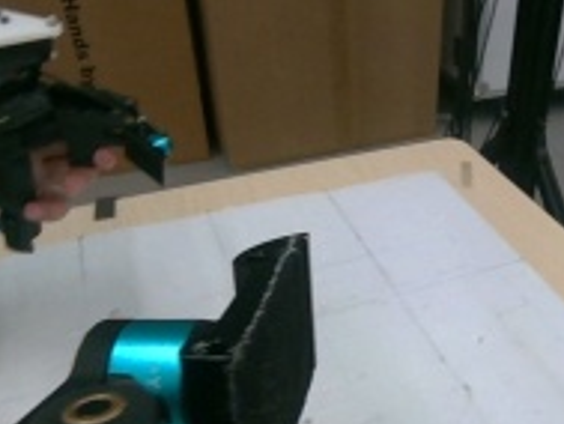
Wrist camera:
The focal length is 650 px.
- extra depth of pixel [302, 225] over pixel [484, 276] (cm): 10.4
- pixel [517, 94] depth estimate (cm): 150.1
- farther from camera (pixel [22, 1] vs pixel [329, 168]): pixel [22, 1]
